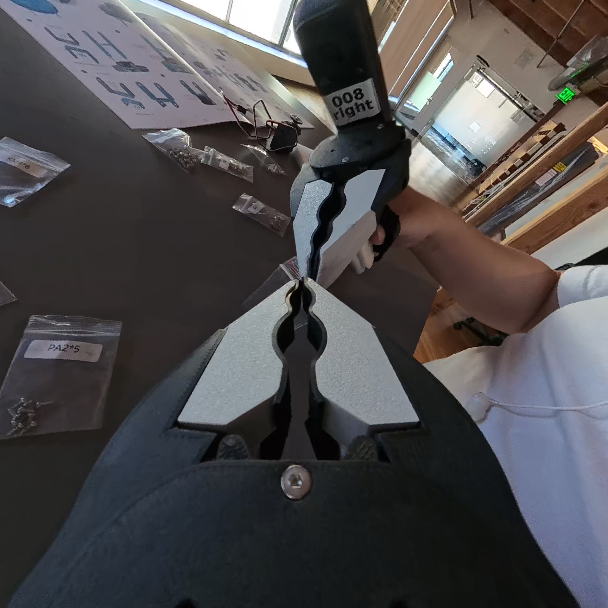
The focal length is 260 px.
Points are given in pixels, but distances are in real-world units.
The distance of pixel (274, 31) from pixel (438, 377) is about 589.3cm.
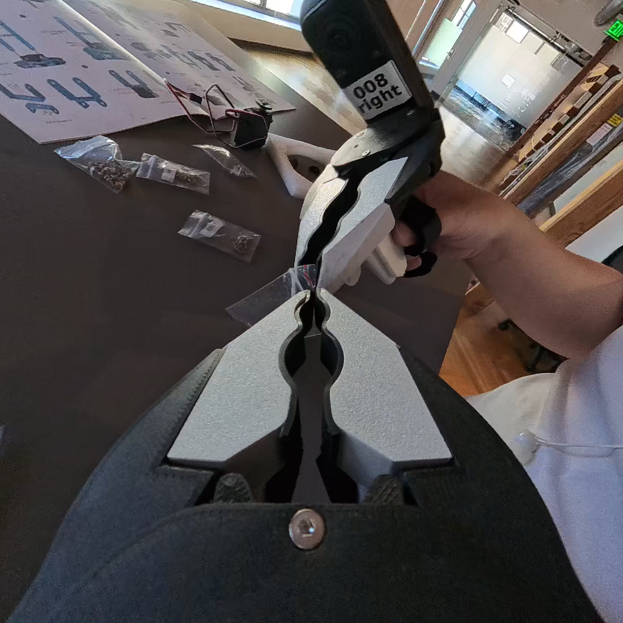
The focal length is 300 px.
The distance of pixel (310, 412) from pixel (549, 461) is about 17.2cm.
